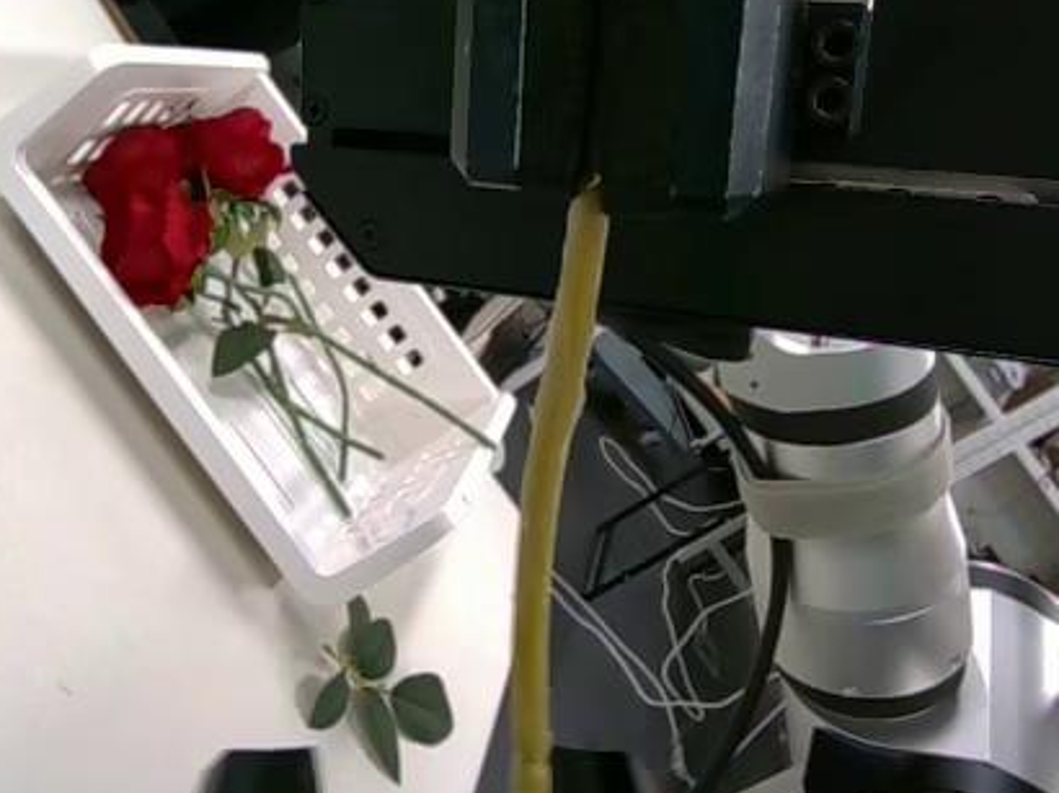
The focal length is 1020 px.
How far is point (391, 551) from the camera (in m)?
0.611
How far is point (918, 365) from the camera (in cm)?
32.5
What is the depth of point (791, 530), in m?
0.357
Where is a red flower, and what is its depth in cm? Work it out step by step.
Pixel: (244, 151)
Edges: (219, 119), (261, 196)
Size in pixels = sqrt((261 - 219)^2 + (196 - 119)^2) = 88 px
Actual size: about 6.4 cm
Depth = focal length * actual size / size in pixels = 1020 * 6.4 / 88 = 74.2 cm
